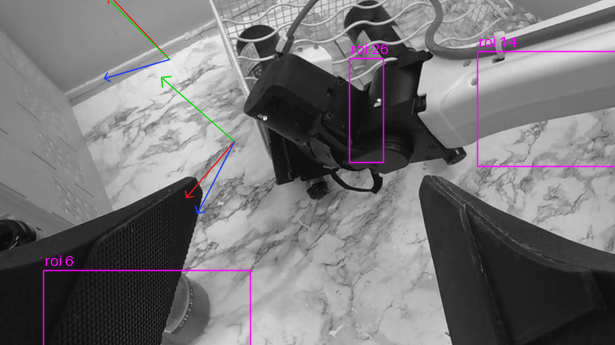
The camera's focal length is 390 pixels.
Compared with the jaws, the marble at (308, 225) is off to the left.
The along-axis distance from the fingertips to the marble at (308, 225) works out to 15.7 centimeters.
